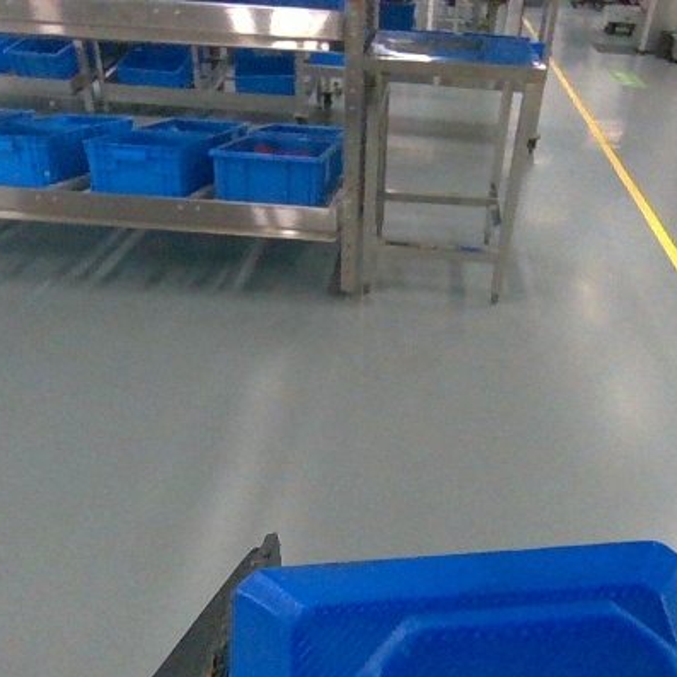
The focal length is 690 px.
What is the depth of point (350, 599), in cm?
6.5
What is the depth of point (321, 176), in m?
2.138
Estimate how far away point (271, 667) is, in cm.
6.3
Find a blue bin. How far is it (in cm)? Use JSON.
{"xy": [282, 169], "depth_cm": 209.6}
